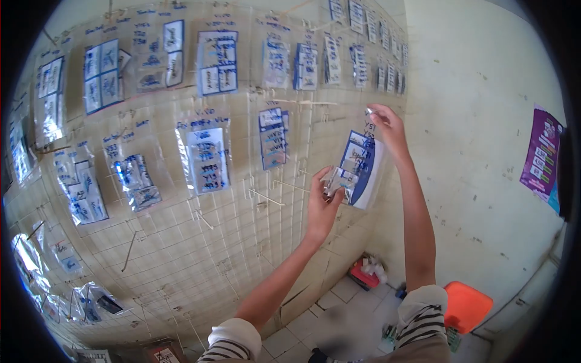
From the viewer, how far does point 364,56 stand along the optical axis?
0.611 meters

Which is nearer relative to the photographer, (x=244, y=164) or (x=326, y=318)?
(x=244, y=164)

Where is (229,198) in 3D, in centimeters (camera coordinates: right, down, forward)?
(-16.3, 6.4, 49.4)

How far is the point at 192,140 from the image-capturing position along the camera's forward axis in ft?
1.158

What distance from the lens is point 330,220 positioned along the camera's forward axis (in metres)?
0.312

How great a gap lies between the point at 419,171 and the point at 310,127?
118.4 centimetres

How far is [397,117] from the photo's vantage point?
0.307 meters

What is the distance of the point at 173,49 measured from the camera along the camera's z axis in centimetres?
23.9

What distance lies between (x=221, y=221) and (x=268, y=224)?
0.193m

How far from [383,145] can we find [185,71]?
0.433 meters

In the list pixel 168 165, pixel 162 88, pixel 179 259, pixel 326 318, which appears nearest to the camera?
pixel 162 88

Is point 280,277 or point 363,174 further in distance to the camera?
point 363,174

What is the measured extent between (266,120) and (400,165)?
1.084 feet

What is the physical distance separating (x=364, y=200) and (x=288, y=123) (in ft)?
0.949

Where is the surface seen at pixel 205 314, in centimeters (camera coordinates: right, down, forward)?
(-36.3, 60.7, 57.8)

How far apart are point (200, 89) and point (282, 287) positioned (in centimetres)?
41.7

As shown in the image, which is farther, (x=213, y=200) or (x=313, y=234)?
(x=213, y=200)

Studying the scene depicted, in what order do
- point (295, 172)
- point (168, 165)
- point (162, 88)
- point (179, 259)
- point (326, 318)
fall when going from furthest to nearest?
point (326, 318), point (295, 172), point (179, 259), point (168, 165), point (162, 88)

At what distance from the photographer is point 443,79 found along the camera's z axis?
2.786 feet

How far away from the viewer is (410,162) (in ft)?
0.946

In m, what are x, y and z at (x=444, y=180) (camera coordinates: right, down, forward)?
(1.248, 0.045, 1.100)

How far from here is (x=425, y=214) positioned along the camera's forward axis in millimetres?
262

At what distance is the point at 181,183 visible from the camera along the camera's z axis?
14.74 inches
